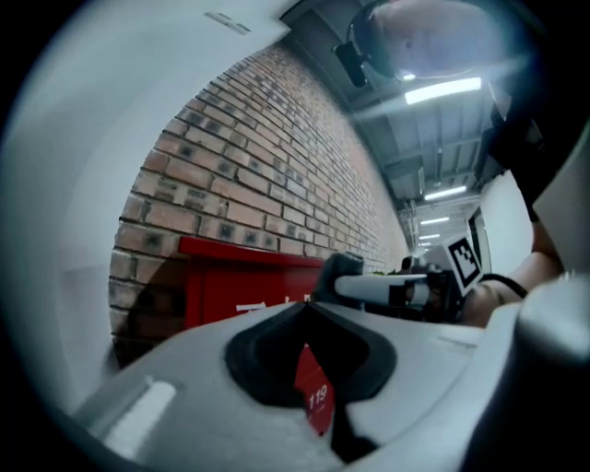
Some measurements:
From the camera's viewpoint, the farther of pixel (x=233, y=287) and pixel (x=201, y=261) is pixel (x=233, y=287).
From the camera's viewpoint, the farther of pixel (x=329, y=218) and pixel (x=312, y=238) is pixel (x=329, y=218).
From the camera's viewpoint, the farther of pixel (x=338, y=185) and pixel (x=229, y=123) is pixel (x=338, y=185).
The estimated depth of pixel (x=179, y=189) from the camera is 0.260m.
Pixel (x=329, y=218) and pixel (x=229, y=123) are 0.600m apart.
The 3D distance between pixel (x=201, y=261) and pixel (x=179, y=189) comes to 0.258m.
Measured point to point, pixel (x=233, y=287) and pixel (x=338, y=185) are 0.879m apart.
